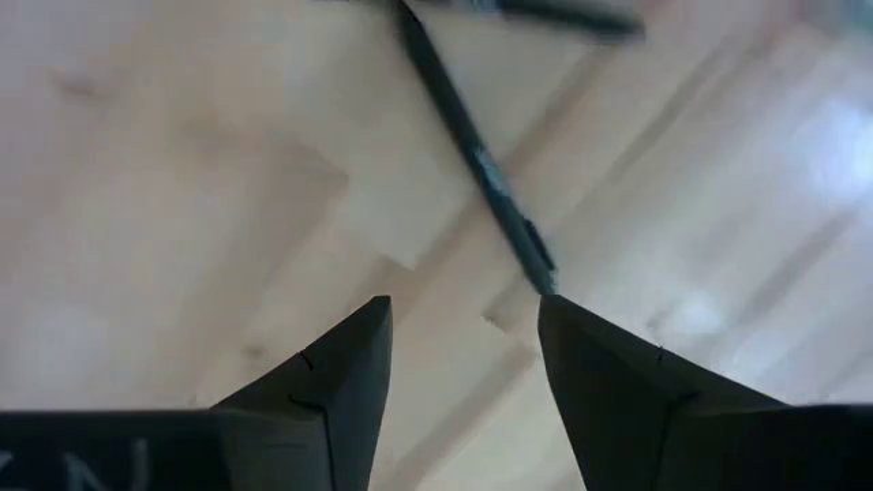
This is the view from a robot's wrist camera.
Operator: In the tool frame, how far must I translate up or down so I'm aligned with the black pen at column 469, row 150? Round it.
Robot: 3 cm up
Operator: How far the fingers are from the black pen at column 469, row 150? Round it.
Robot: 9 cm
